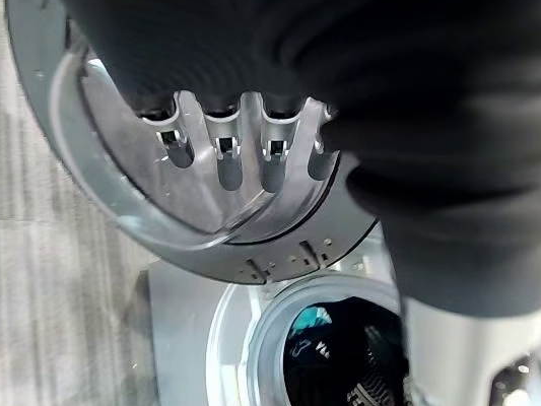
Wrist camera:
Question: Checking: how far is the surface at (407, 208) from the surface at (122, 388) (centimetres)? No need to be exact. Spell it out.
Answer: Sixty-seven centimetres.

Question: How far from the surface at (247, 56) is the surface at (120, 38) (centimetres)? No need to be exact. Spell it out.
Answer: Three centimetres.

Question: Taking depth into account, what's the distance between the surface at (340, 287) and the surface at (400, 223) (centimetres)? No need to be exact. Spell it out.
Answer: Thirty-six centimetres.

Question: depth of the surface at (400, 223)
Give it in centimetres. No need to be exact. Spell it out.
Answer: Seven centimetres.

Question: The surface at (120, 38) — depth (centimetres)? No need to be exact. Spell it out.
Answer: Seven centimetres.

